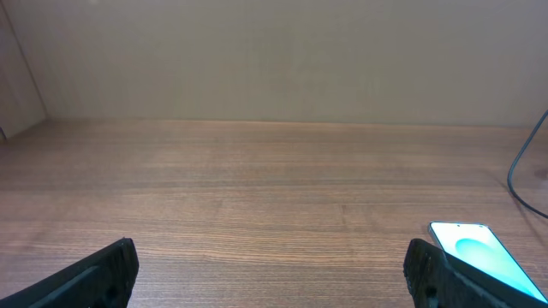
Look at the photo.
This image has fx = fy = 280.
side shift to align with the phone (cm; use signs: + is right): 22.5
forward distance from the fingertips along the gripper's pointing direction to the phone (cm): 17.1
